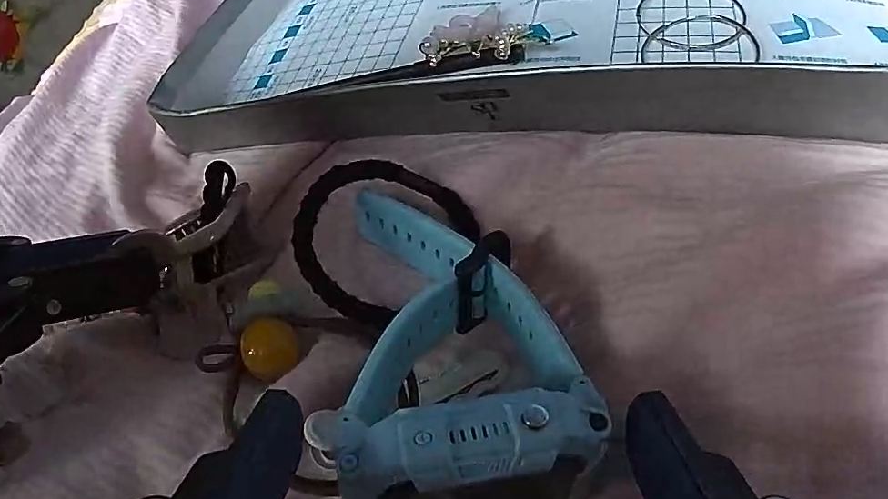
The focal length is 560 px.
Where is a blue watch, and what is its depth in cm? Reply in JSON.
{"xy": [490, 464], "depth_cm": 9.3}
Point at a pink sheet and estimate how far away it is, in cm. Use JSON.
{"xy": [874, 272], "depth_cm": 11.2}
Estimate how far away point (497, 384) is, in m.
0.134
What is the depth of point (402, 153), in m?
0.199
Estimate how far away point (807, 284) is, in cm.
11.8
